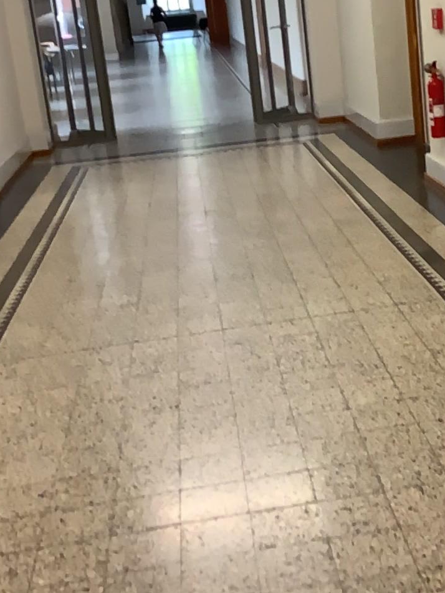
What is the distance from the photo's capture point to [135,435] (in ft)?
11.7

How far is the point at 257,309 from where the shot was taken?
4.68 metres

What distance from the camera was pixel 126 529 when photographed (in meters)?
2.96

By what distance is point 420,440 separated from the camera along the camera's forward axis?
3233 mm

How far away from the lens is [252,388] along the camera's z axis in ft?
12.5

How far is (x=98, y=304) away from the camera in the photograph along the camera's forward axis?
5050mm

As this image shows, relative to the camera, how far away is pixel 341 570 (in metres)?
2.61

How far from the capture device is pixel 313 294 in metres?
4.76
